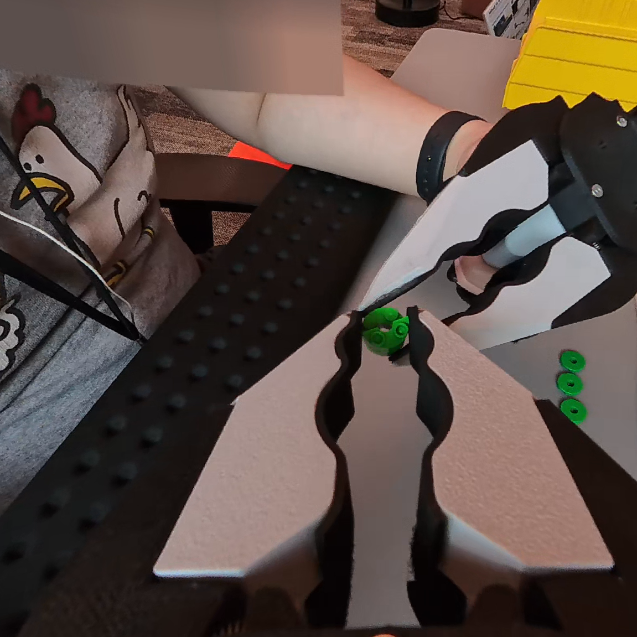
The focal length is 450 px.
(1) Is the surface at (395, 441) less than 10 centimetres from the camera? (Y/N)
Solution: N
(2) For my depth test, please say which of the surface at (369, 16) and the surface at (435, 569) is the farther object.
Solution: The surface at (369, 16)
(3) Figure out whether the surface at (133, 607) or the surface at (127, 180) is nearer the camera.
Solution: The surface at (133, 607)
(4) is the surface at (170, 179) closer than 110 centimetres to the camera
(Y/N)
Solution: Y
